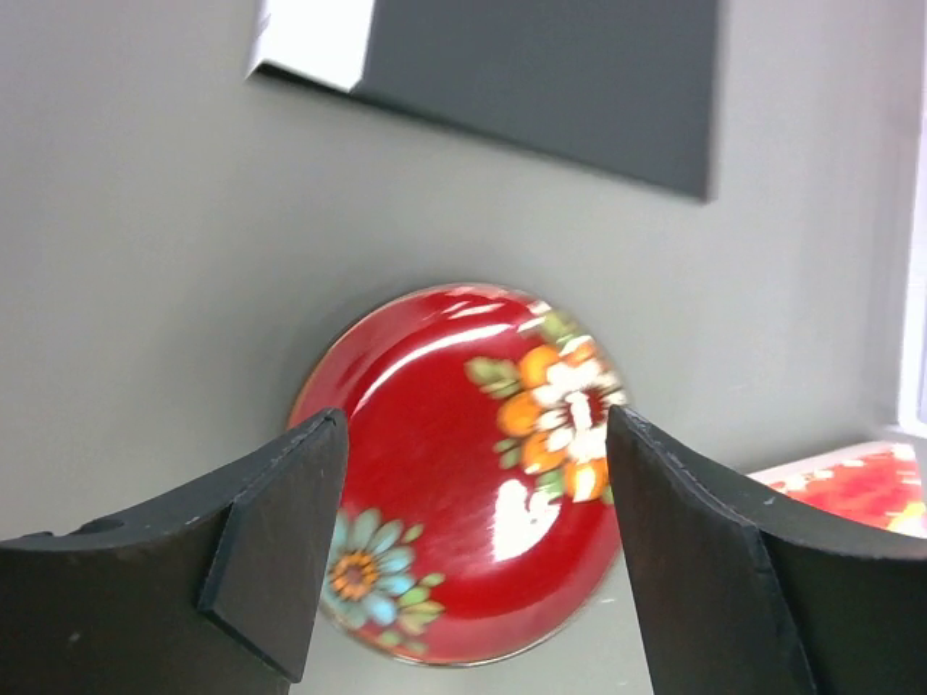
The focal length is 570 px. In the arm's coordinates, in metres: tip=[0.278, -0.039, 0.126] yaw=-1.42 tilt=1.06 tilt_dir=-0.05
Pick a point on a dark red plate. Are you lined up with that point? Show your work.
Dark red plate: at (464, 464)
Where the gripper would land if it went straight down: (403, 428)
Error right in the image ≈ 0.027 m
Error up in the image ≈ -0.015 m
Image right, in the arm's axes = (cos(yaw), sin(yaw)) = (cos(-1.42), sin(-1.42)) = (0.150, -0.989)
Image up, in the arm's axes = (-sin(yaw), cos(yaw)) = (0.989, 0.150)
Move = error right × image right + error up × image up = 0.027 × (0.150, -0.989) + (-0.015) × (0.989, 0.150) = (-0.011, -0.029) m
Goal = tip + move = (0.278, -0.039) + (-0.011, -0.029) = (0.267, -0.068) m
Length of the move = √((-0.011)² + (-0.029)²) = 0.031 m
Lined up (within 0.02 m)? 0.031 ≥ 0.02, so no
